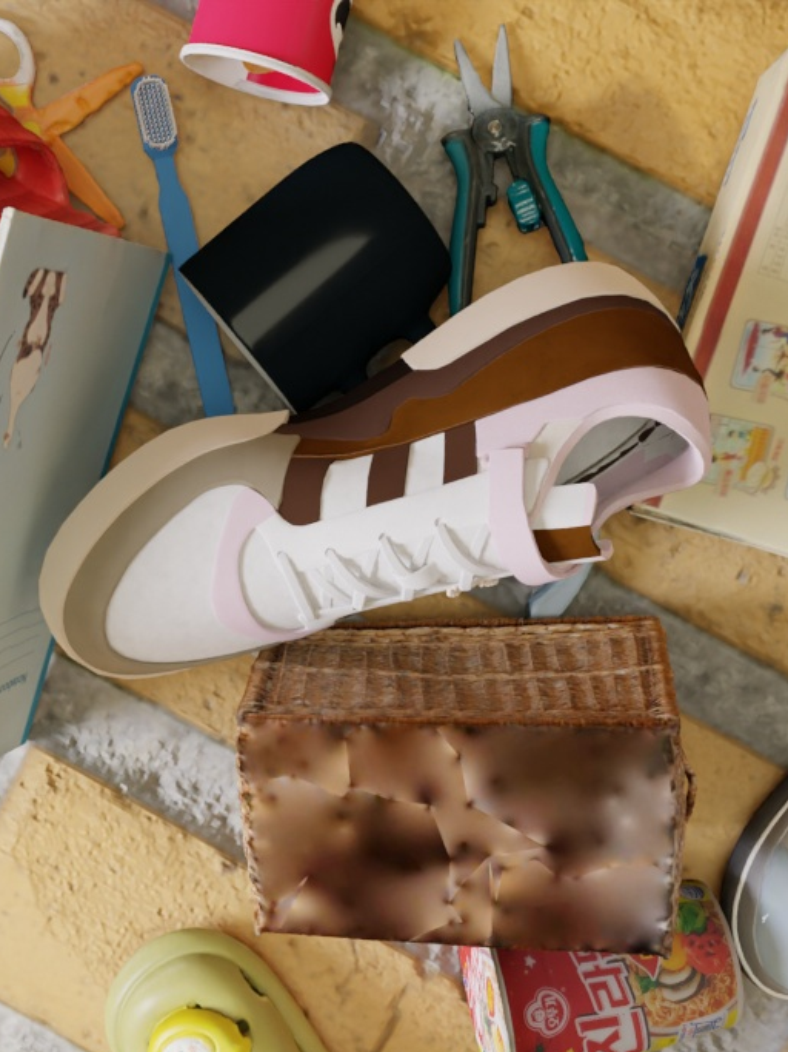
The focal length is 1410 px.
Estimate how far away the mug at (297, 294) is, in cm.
62.6
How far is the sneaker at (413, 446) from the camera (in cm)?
57.9
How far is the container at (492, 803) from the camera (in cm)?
61.9
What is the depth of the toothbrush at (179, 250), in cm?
66.3
